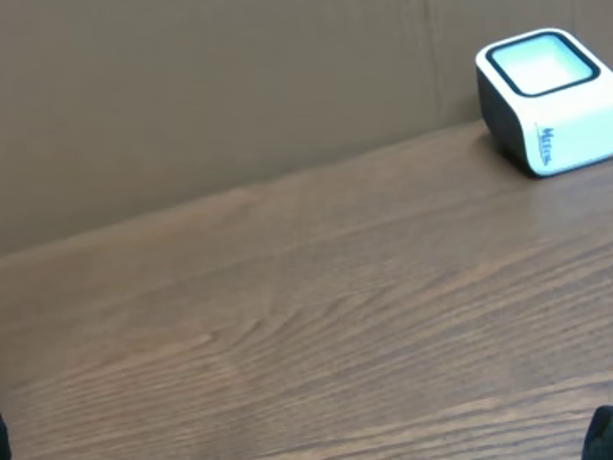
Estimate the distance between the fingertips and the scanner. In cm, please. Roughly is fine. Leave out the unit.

44

